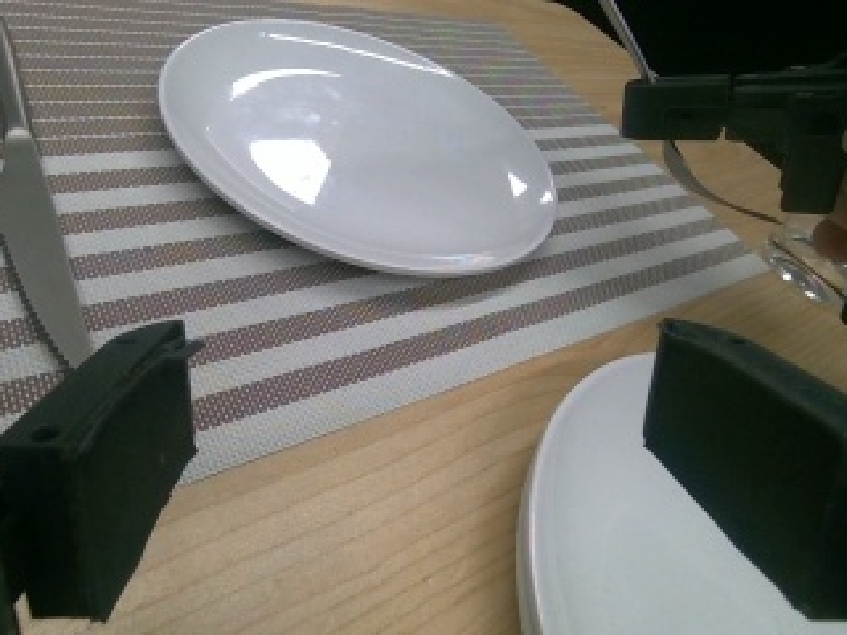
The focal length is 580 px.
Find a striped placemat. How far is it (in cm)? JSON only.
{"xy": [340, 339], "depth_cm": 21.3}
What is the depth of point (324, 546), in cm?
16.3
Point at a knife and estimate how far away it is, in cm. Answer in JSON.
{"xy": [19, 205], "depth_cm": 20.3}
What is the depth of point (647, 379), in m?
0.219
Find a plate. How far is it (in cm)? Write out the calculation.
Position in the image: (348, 141)
Endpoints: (161, 83), (555, 214)
Size in pixels = √((555 - 161)² + (214 - 83)²) = 415 px
Actual size ≈ 19.5 cm
Depth = focal length · actual size / size in pixels = 580 · 19.5 / 415 = 27.3 cm
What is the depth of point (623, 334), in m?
0.268
